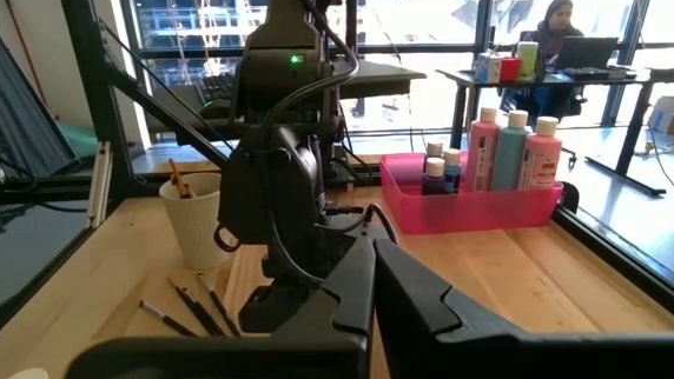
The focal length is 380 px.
The depth of the spot at pixel 272,158 is 0.24 m.
The depth of the spot at pixel 404,146 is 3.42 m.
The spot at pixel 147,204 lies at roughly 0.67 m from the camera.
